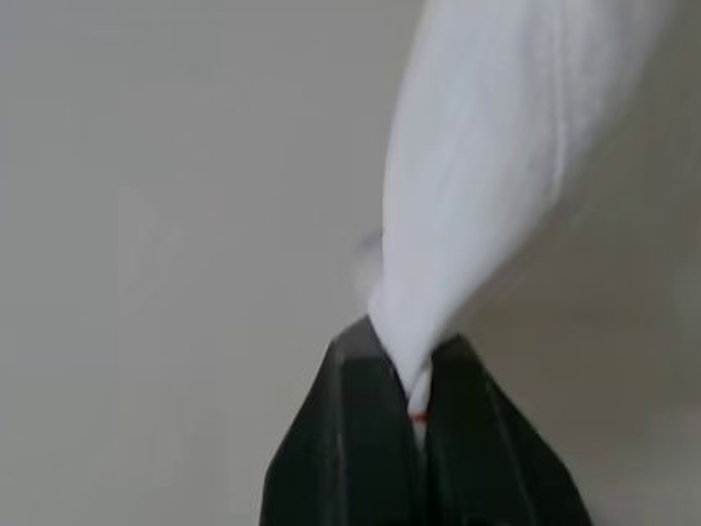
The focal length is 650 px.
<question>Quick one: depth of the spot at pixel (467, 489), in cm? A rough figure will do.</question>
<answer>It's 6 cm away.</answer>
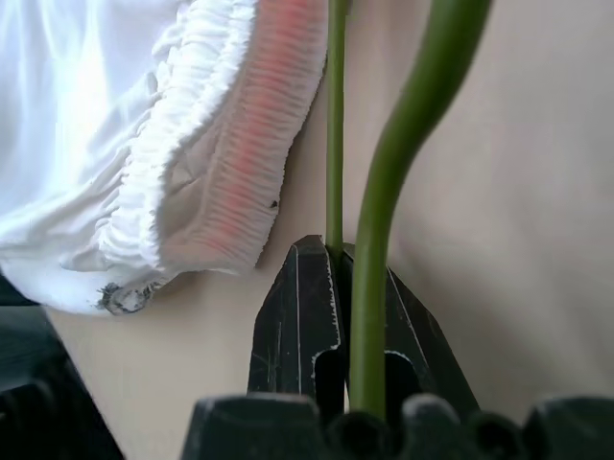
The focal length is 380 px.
<question>Quick one: depth of the spot at pixel (260, 262), in cm? A rough figure will do.</question>
<answer>It's 12 cm away.</answer>
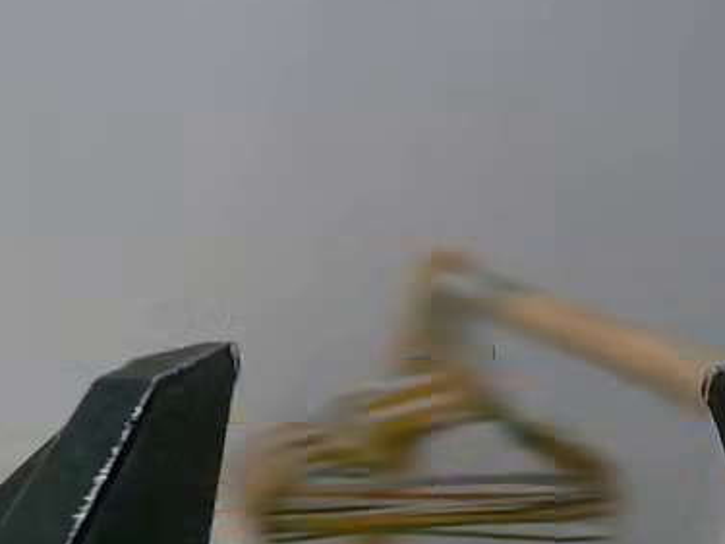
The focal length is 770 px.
<question>Quick one: depth of the spot at pixel (231, 366), in cm? A rough figure will do.</question>
<answer>It's 11 cm away.</answer>
